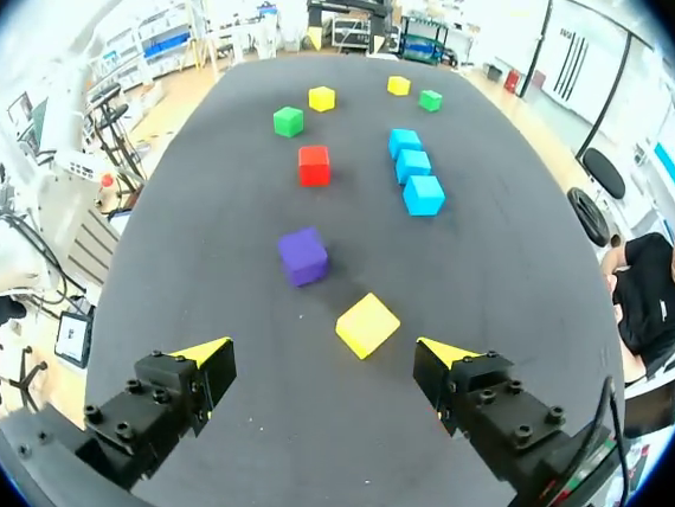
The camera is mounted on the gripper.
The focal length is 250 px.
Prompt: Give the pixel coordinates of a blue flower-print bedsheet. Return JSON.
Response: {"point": null}

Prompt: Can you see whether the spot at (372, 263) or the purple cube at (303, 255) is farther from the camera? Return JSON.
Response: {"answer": "spot at (372, 263)"}

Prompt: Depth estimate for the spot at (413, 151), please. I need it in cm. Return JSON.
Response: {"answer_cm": 25.3}

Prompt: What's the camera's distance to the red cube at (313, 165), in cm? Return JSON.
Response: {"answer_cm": 23.5}

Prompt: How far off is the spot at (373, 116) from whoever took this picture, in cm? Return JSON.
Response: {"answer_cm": 34.5}

